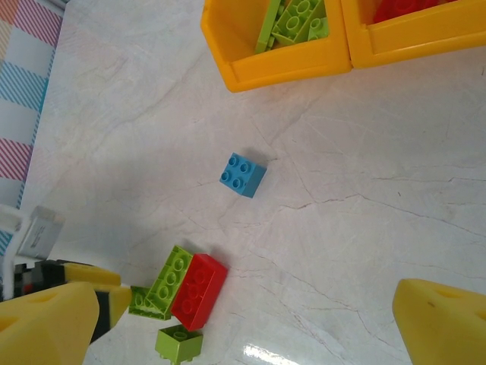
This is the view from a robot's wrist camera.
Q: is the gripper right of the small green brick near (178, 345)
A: yes
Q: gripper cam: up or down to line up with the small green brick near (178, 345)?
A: down
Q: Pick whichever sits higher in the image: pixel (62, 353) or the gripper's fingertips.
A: the gripper's fingertips
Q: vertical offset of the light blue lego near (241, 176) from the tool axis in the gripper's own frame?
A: 1.8 in down
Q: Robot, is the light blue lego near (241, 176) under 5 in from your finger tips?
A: no
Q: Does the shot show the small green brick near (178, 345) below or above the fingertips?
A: below
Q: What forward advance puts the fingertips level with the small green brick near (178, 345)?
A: approx. 4.2 in
